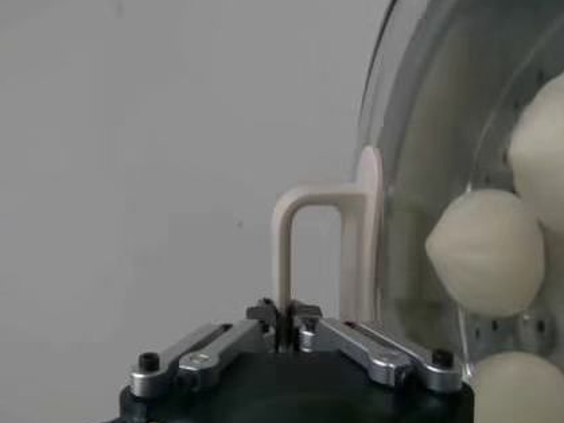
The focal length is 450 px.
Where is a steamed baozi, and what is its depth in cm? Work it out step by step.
Pixel: (485, 251)
Edge pixels: (461, 195), (519, 311)
Span in pixels = sqrt((519 - 461)**2 + (311 - 195)**2) = 130 px
Actual span ~ 7.3 cm
Distance = focal length * actual span / span in pixels = 450 * 7.3 / 130 = 25.3 cm
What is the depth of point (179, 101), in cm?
47.7
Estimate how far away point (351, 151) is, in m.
0.496
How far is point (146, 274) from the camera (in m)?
0.520
